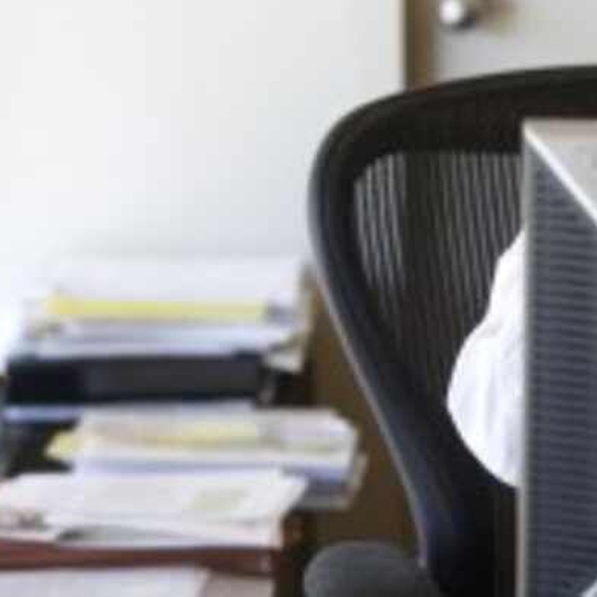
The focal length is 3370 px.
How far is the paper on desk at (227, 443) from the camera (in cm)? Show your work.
Endpoints: (73, 433), (360, 447)
Physical size: about 31.9 cm
Apparent size = sqrt((360 - 73)^2 + (447 - 433)^2) = 287 px
Depth = focal length * physical size / apparent size = 3370 * 31.9 / 287 = 374.6 cm
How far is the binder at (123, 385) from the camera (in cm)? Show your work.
Endpoints: (4, 384), (274, 379)
Physical size: about 31.4 cm
Apparent size = sqrt((274 - 4)^2 + (384 - 379)^2) = 270 px
Depth = focal length * physical size / apparent size = 3370 * 31.4 / 270 = 391.9 cm
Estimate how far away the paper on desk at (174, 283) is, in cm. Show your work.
Endpoints: (50, 273), (302, 280)
Physical size: about 30.8 cm
Apparent size = sqrt((302 - 50)^2 + (280 - 273)^2) = 252 px
Depth = focal length * physical size / apparent size = 3370 * 30.8 / 252 = 411.9 cm
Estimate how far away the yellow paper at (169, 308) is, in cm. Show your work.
Endpoints: (41, 307), (268, 311)
Physical size: about 26.9 cm
Apparent size = sqrt((268 - 41)^2 + (311 - 307)^2) = 227 px
Depth = focal length * physical size / apparent size = 3370 * 26.9 / 227 = 399.4 cm
